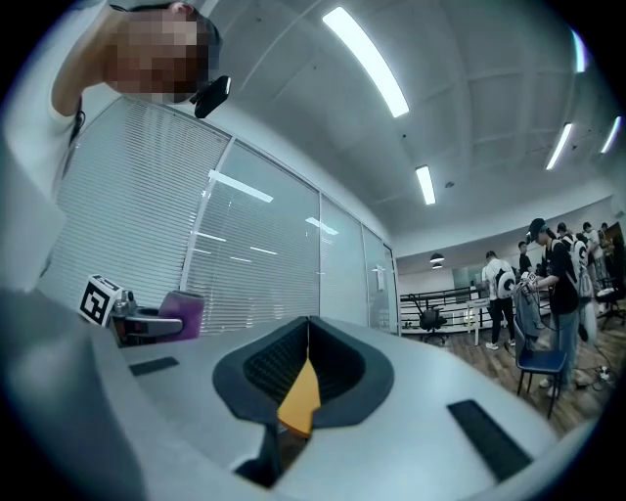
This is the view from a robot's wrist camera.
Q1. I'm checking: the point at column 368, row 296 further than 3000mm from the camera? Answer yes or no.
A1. No

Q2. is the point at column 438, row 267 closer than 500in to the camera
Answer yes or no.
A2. Yes

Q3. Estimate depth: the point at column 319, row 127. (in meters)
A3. 2.093m

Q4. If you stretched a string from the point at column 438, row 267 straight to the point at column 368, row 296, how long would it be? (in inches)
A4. 266.9in

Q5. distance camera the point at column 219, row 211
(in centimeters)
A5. 89.7cm

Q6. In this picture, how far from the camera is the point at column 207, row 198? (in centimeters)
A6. 84.1cm

